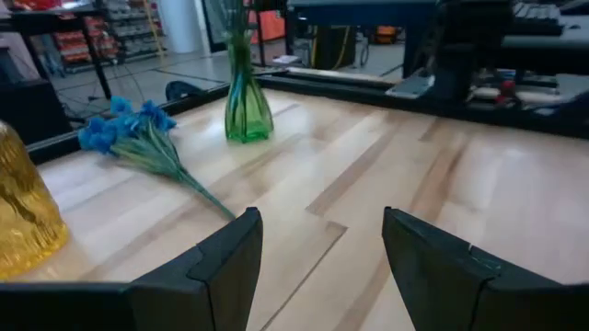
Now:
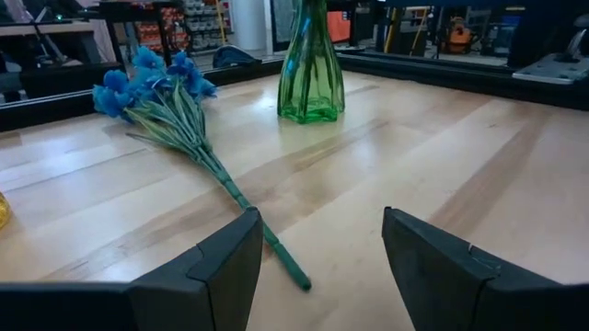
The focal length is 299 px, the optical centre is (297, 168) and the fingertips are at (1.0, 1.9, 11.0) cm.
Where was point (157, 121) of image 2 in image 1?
[141, 154]
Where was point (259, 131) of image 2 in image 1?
[215, 151]
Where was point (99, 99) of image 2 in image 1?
[91, 142]
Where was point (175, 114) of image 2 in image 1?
[154, 148]
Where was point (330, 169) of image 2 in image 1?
[266, 173]
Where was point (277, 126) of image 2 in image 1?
[227, 146]
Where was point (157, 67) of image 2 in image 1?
[128, 110]
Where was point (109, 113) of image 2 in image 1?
[98, 151]
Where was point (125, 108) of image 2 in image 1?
[111, 145]
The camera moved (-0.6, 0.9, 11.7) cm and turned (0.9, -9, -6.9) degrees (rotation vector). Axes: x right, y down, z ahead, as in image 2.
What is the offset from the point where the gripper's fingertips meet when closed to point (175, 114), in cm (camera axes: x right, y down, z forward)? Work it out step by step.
Same point in image 1: (154, 148)
Lens distortion: small
With the camera's turn undone = (154, 148) rotated by (-0.9, 9, 6.9) degrees = (211, 140)
Disparity in x = 211 - 175 = 36 px
Pixels from centre = 211 - 297 = -86 px
Depth = (focal length * move right - pixels from centre * move ahead) / disparity = (299 * (-0.6) - (-86) * 11.7) / 36 = (-179.4 - (-1006.2)) / 36 = 826.8 / 36 = 23.0 cm
Right of the camera = (x - centre x) * depth / focal length = (175 - 297) * 23.0 / 299 = -9.4 cm
Down from the camera = (y - centre y) * depth / focal length = (114 - 168) * 23.0 / 299 = -4.2 cm
From the fingertips = (right, down, depth) - fingertips = (-9.4, -4.2, 23.0) - (1.0, 1.9, 11.0) = (-10.4, -6.1, 12.0) cm
Between the fingers? no
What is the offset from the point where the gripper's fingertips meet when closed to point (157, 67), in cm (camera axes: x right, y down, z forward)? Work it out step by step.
Same point in image 1: (128, 110)
Lens distortion: small
With the camera's turn undone = (128, 110) rotated by (-0.9, 9, 6.9) degrees = (193, 103)
Disparity in x = 193 - 157 = 36 px
Pixels from centre = 193 - 297 = -104 px
Depth = (focal length * move right - pixels from centre * move ahead) / disparity = (299 * (-0.6) - (-104) * 11.7) / 36 = (-179.4 - (-1216.8)) / 36 = 1037.4 / 36 = 28.8 cm
Right of the camera = (x - centre x) * depth / focal length = (157 - 297) * 28.8 / 299 = -13.5 cm
Down from the camera = (y - centre y) * depth / focal length = (67 - 168) * 28.8 / 299 = -9.7 cm
From the fingertips = (right, down, depth) - fingertips = (-13.5, -9.7, 28.8) - (1.0, 1.9, 11.0) = (-14.5, -11.6, 17.8) cm
Between the fingers? no
